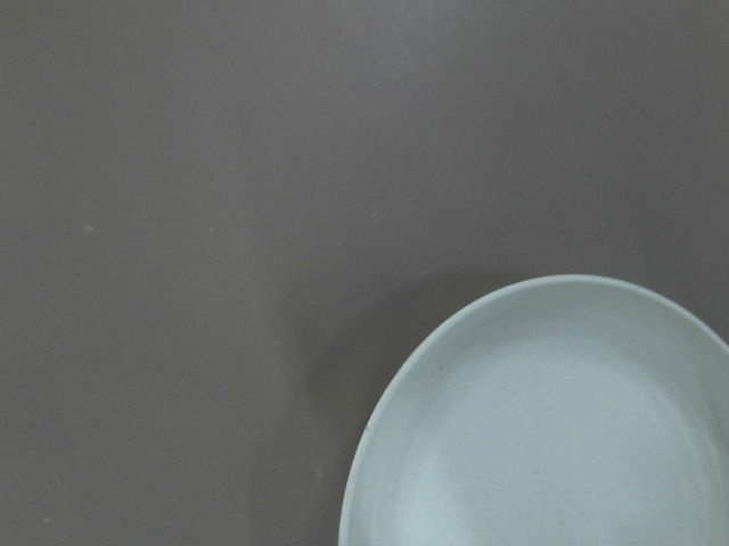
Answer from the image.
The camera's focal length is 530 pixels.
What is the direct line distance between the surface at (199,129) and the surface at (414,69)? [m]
0.101 metres

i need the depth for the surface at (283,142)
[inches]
8.8 inches

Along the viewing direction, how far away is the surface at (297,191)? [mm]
222 millimetres

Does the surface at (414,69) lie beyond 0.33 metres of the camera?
No

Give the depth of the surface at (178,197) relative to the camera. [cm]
21.1 centimetres

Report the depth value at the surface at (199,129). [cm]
21.7 centimetres

